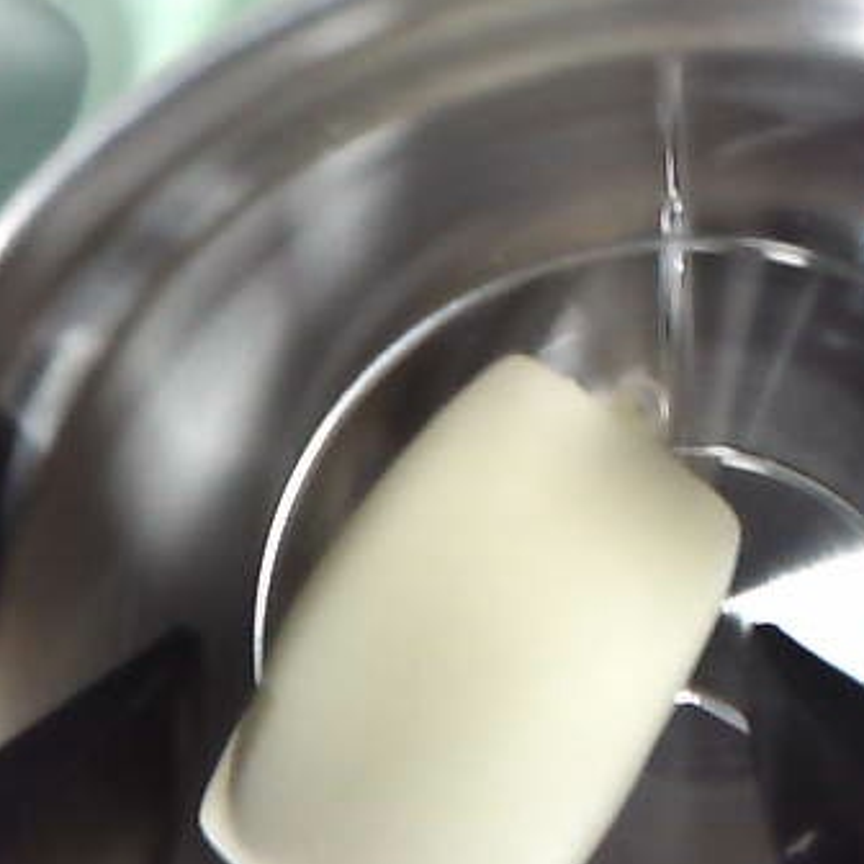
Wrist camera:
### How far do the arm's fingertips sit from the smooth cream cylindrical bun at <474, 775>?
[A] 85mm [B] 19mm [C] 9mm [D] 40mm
B

